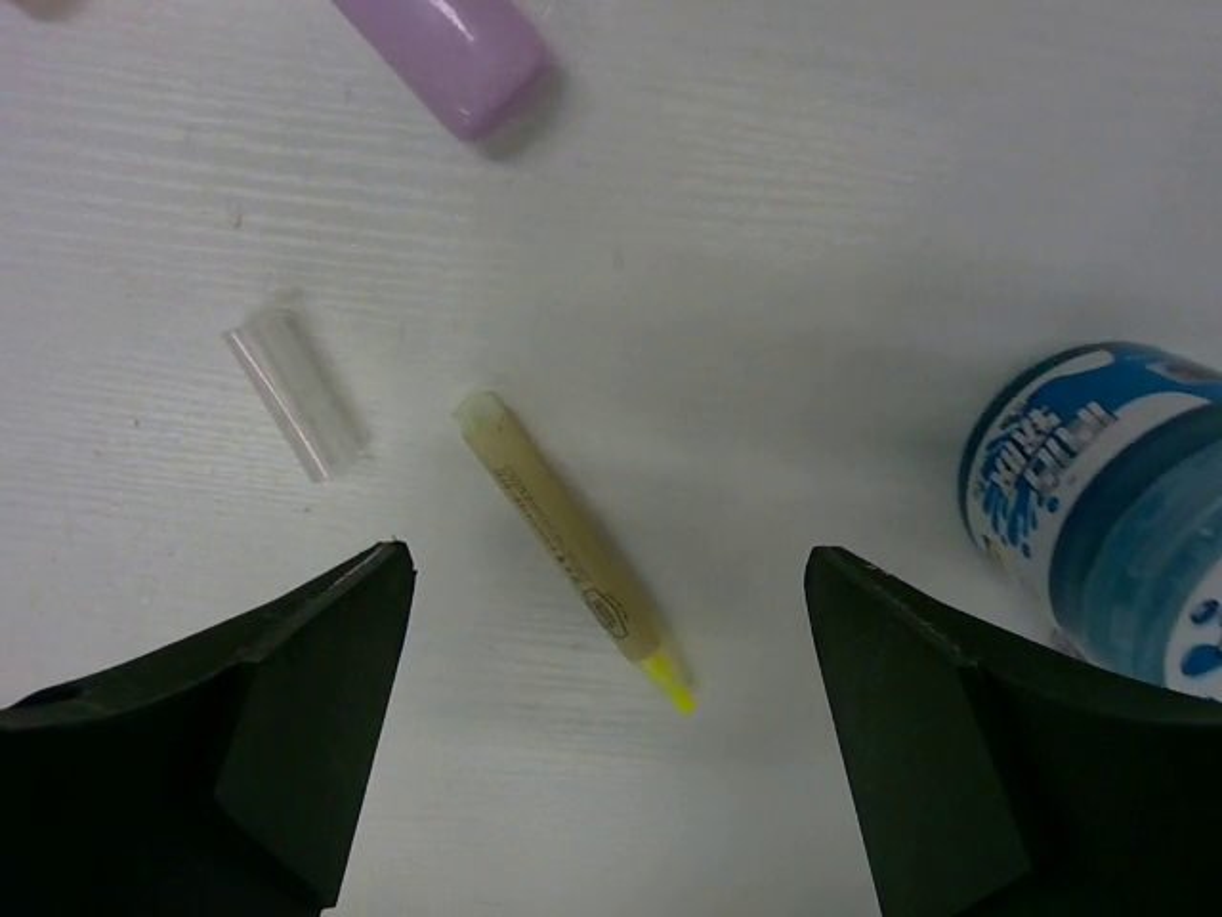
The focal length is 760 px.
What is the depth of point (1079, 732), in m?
0.062
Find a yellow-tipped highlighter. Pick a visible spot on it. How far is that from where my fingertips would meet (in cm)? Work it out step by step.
Where the fingertips would meet: pixel (604, 561), depth ≈ 14.9 cm
Yellow-tipped highlighter: pixel (493, 434), depth ≈ 17.5 cm
Forward = object depth - fingertip depth = 17.5 - 14.9 = 2.6 cm
Right of the fingertips ≈ -2.6 cm
Down from the fingertips ≈ -2.6 cm
Straight-line distance = √(forward² + right² + down²) = √(2.6² + (-2.6)² + (-2.6)²) = 4.5 cm
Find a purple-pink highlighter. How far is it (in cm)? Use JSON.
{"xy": [472, 58], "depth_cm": 13.2}
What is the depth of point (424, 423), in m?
0.176
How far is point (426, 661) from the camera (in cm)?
20.3
